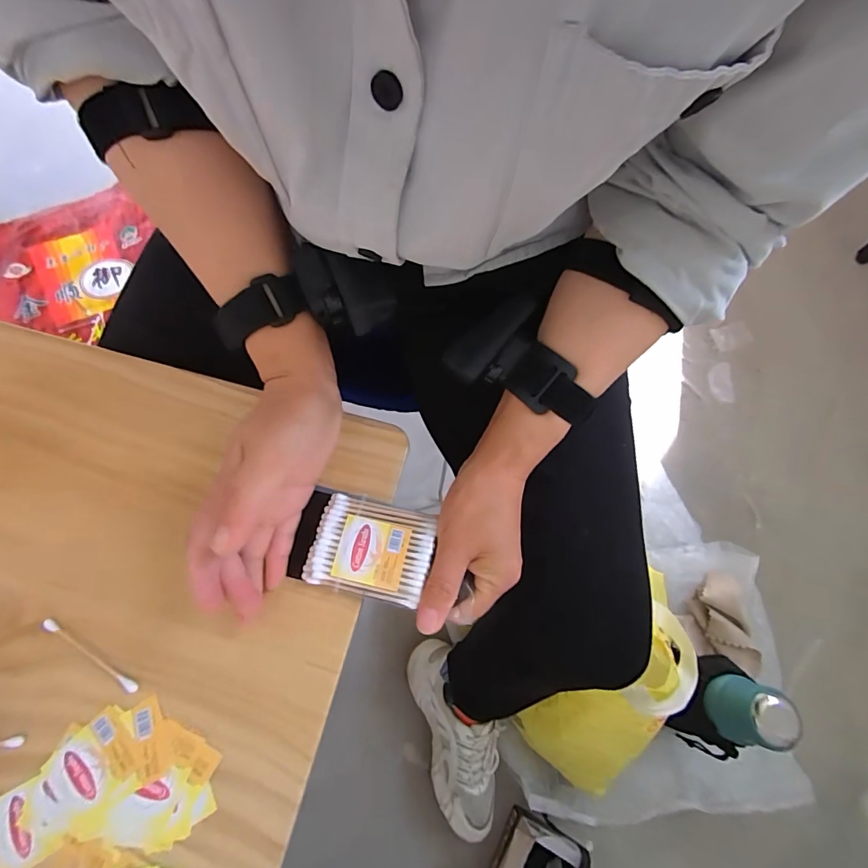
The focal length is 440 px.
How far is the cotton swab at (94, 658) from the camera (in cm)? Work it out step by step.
Edge pixels: (43, 621), (137, 692)
Physical span ≈ 7.0 cm
Span in the image = √((137 − 43)² + (692 − 621)²) = 118 px
Distance from the camera = focal length × physical span ÷ span in the image = 440 × 7.0 ÷ 118 = 26.1 cm
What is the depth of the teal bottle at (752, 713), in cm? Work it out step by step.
Edge pixels: (704, 695), (801, 736)
Physical span ≈ 12.9 cm
Span in the image = √((801 − 704)² + (736 − 695)²) = 105 px
Distance from the camera = focal length × physical span ÷ span in the image = 440 × 12.9 ÷ 105 = 54.1 cm
